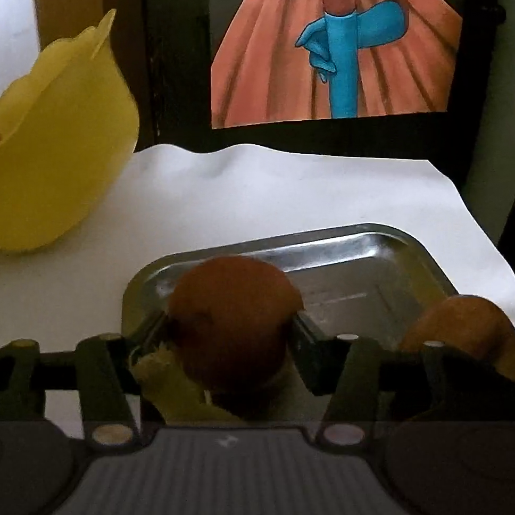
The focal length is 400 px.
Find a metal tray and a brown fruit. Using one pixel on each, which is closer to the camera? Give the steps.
Metal tray: pixel (368, 281), depth ≈ 25.3 cm
Brown fruit: pixel (232, 307), depth ≈ 15.1 cm
Depths: 15.1 < 25.3
Closer: brown fruit
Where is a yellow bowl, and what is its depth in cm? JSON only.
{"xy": [66, 123], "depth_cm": 21.7}
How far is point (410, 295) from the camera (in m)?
0.239
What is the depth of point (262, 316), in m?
0.150
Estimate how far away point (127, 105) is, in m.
0.281
